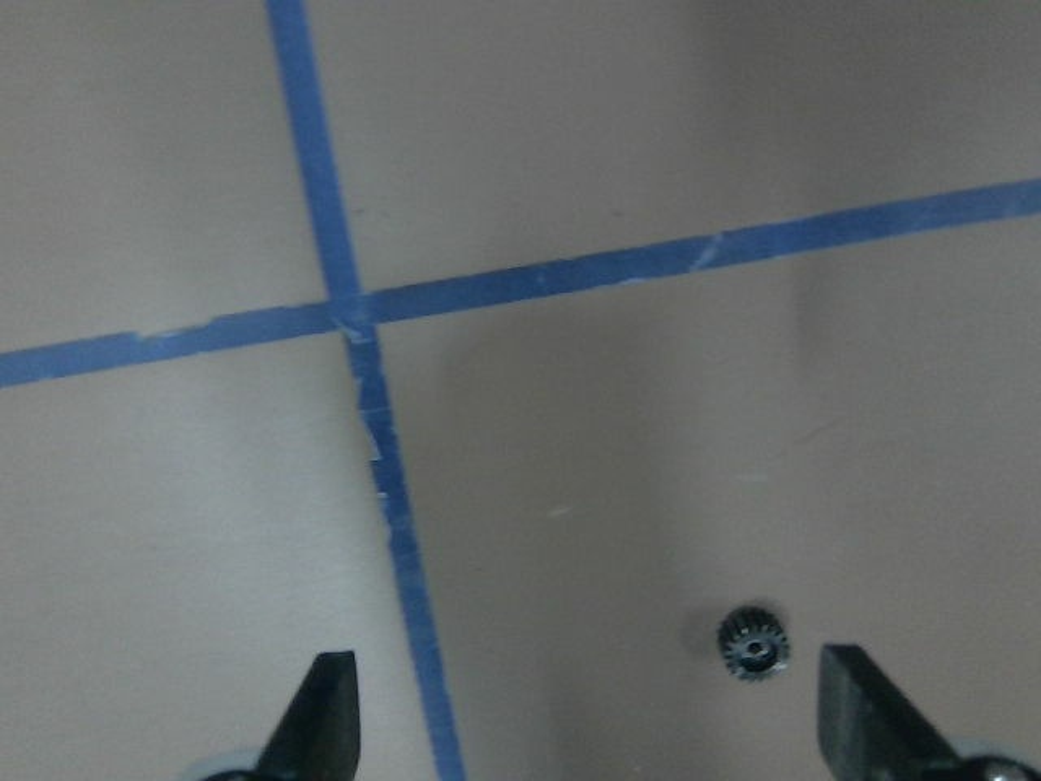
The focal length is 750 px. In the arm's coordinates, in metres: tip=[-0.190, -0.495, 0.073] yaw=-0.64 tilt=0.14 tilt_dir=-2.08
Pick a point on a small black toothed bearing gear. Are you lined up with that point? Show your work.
Small black toothed bearing gear: pixel (753, 641)
Spot straight below the gripper: (560, 508)
Error right in the image ≈ 0.064 m
Error up in the image ≈ -0.047 m
Image right, in the arm's axes = (cos(yaw), sin(yaw)) = (cos(-0.64), sin(-0.64)) = (0.802, -0.597)
Image up, in the arm's axes = (-sin(yaw), cos(yaw)) = (0.597, 0.802)
Move = error right × image right + error up × image up = 0.064 × (0.802, -0.597) + (-0.047) × (0.597, 0.802) = (0.023, -0.076) m
Goal = tip + move = (-0.190, -0.495) + (0.023, -0.076) = (-0.167, -0.571) m
Distance to move = √(0.023² + (-0.076)²) = 0.079 m
Lined up (within 0.02 m)? 0.079 ≥ 0.02, so no
